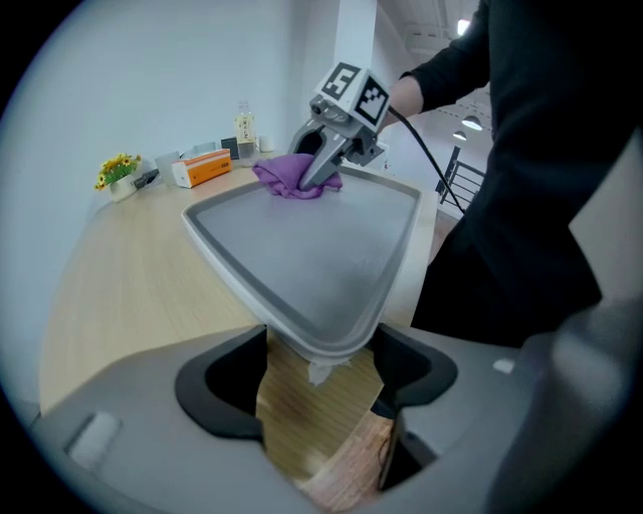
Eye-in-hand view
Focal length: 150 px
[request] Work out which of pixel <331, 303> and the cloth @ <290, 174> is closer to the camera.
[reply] Pixel <331, 303> is nearer.
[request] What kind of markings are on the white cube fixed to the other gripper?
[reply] The white cube has black-and-white square marker patterns on its faces.
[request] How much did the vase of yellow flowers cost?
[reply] I can't tell the price of the flowers or their vase from the photo.
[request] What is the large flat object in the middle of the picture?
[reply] A grey tray.
